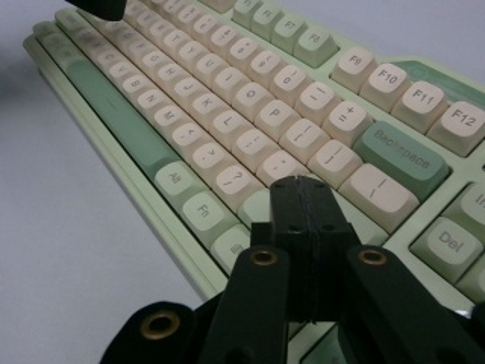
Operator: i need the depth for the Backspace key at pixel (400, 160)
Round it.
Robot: Approx. 5 in
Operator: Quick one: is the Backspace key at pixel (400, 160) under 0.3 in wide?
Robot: No
